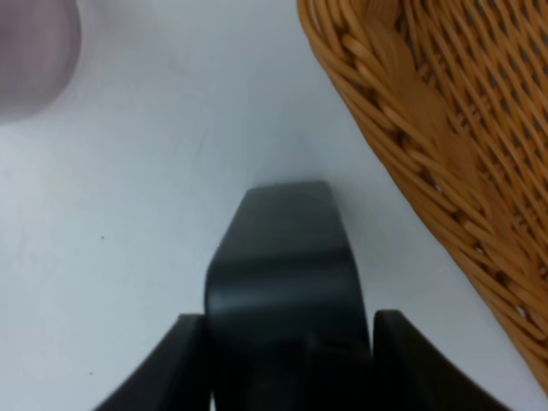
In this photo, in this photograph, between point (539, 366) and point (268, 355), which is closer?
point (268, 355)

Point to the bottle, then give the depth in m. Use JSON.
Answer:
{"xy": [283, 265], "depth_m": 0.105}

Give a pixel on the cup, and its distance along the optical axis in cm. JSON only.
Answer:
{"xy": [34, 52], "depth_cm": 16.5}

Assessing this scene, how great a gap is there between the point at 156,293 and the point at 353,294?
13.4cm

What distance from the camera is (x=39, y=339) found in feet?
0.71

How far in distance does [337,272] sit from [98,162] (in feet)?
0.43

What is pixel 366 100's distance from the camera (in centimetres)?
14.5

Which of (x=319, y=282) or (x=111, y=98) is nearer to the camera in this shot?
(x=319, y=282)

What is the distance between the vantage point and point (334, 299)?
0.331ft

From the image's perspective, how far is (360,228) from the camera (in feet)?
0.73

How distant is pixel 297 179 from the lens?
214 millimetres

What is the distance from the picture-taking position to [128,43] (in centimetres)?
19.2

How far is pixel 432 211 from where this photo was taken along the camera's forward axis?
0.15 meters

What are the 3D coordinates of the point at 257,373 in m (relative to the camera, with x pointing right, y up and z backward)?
(-0.003, -0.032, -0.100)

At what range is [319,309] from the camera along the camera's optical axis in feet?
0.33

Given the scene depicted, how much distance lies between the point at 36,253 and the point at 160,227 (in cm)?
4.9

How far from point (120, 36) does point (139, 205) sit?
64mm

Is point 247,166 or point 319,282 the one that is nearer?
point 319,282

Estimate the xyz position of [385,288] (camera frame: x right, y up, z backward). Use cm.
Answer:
(5.1, -3.5, -23.2)
